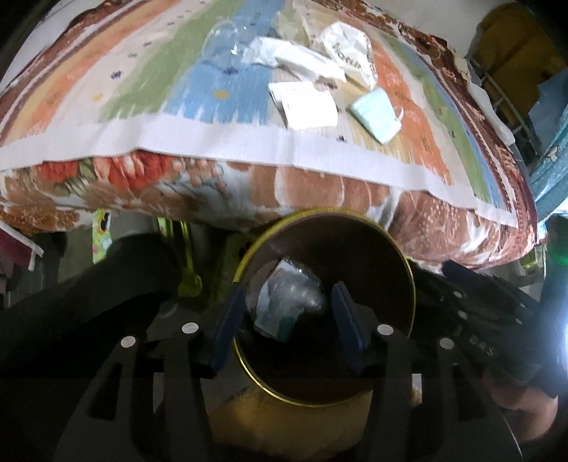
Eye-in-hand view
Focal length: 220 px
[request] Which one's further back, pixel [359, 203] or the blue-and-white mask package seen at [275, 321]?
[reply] My answer is the blue-and-white mask package seen at [275, 321].
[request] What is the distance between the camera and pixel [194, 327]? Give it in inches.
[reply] Close to 2.9 inches.
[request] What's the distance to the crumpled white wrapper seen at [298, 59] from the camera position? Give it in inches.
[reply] Somewhere near 9.0 inches.
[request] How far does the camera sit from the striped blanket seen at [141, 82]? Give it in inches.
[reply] Close to 7.4 inches.
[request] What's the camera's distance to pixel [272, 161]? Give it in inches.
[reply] Looks like 8.2 inches.
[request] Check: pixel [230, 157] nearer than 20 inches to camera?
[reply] yep
